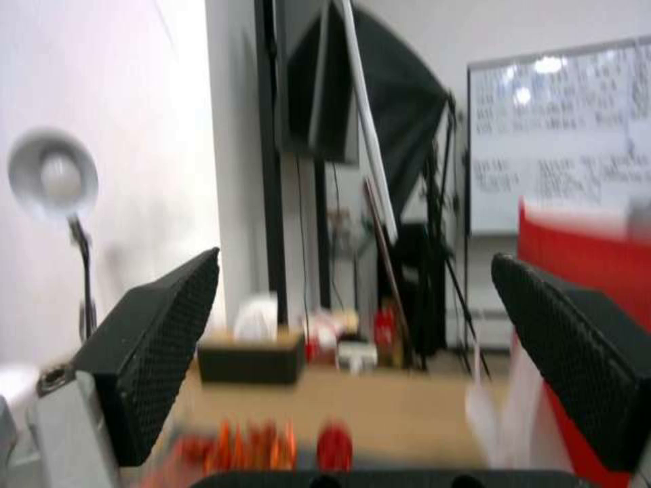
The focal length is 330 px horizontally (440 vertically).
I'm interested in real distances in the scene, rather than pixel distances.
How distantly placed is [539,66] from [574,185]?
65.7cm

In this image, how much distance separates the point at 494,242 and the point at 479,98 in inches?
32.68

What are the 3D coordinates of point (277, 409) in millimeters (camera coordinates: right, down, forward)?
(-102, 247, 664)

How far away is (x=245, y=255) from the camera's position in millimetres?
957

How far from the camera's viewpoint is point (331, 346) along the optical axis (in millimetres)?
1231

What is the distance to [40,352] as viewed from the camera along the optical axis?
1039mm

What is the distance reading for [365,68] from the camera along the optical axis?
1185mm

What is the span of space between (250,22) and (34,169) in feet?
2.09

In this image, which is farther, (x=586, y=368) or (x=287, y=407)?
(x=287, y=407)

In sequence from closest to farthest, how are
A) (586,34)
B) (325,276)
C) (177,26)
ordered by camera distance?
1. (177,26)
2. (325,276)
3. (586,34)

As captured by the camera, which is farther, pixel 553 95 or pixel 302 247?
pixel 553 95

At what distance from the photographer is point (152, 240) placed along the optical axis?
34.91 inches

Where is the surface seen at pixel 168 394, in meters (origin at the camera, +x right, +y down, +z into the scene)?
(-0.043, 0.030, 0.089)

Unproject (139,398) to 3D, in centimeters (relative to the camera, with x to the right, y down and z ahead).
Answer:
(-4.4, 2.7, 7.6)

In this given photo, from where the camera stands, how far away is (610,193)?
2203 mm

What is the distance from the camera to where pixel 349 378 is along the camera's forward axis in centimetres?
75.9

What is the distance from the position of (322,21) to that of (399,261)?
1.88 m

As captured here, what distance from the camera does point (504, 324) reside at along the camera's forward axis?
102.05 inches

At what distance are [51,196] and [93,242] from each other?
38.6 cm

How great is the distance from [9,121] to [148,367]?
51.16 inches

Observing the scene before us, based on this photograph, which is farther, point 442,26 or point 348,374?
point 442,26

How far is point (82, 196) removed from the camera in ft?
2.03

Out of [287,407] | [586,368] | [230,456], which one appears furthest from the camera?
[287,407]
